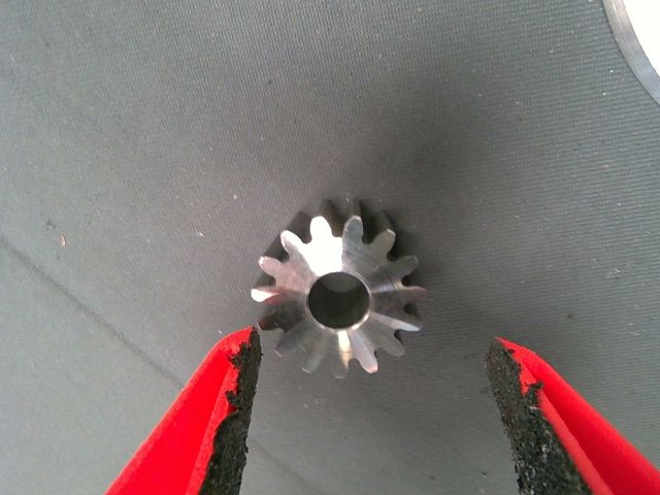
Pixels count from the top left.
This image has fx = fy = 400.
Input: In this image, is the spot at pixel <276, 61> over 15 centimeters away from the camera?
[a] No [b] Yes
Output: a
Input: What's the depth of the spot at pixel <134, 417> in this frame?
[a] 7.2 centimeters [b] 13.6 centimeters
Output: b
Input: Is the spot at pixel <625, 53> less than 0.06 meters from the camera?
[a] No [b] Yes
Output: a
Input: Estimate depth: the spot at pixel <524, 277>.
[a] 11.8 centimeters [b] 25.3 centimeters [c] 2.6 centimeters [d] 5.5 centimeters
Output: a
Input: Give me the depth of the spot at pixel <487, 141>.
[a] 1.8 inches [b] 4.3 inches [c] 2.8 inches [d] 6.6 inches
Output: b
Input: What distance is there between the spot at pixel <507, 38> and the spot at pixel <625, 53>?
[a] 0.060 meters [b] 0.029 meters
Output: b
